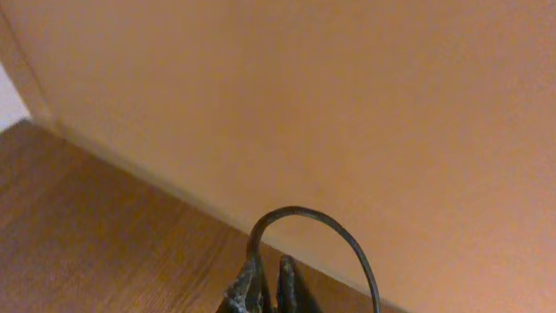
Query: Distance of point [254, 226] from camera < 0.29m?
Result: no
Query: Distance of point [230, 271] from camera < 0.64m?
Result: yes
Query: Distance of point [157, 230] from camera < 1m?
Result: yes
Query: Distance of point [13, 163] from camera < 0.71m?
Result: yes
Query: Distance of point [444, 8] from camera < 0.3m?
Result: yes
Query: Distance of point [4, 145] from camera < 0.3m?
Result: no
